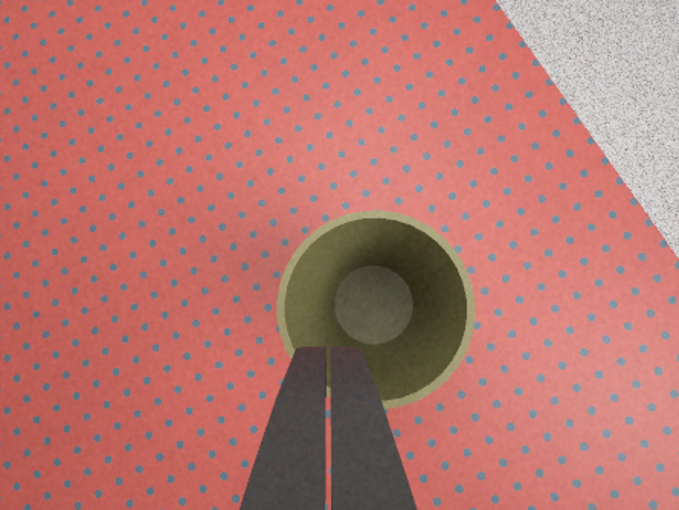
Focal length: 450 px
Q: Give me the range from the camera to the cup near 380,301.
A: around 27.1 cm
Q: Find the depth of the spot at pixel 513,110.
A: around 28.0 cm
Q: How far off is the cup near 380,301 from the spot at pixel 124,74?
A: around 22.6 cm
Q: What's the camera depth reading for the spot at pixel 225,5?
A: around 30.1 cm
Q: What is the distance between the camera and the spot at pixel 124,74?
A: around 30.1 cm
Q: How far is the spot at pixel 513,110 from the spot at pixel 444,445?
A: around 20.5 cm
